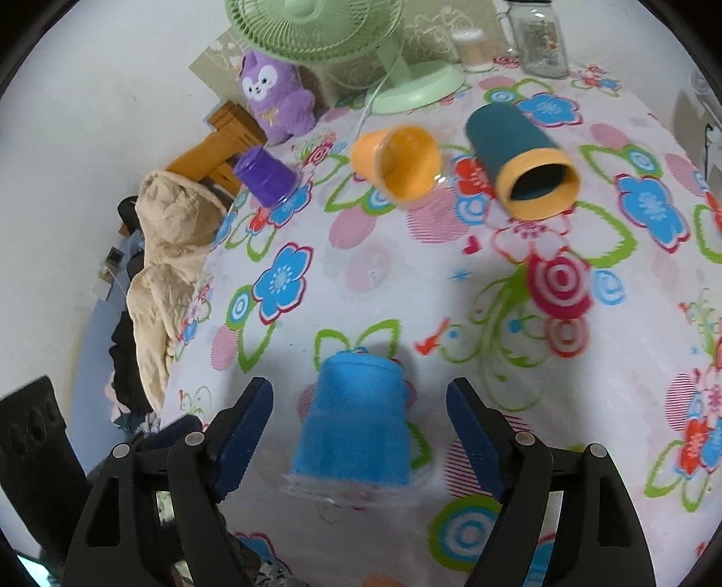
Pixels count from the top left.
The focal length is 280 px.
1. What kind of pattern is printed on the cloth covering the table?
It has colorful flowers, leaf outlines and circles on a pale background.
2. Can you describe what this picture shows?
A black gripper is positioned around an upside-down blue cup on a flowered tablecloth, with other cups, a purple plush toy, a green fan and a glass jar farther back.
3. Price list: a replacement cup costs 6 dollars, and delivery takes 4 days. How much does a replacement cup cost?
A replacement cup costs 6 dollars.
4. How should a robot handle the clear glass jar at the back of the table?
Gently, with a steady grip
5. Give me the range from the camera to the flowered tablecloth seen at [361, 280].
0.234 meters.
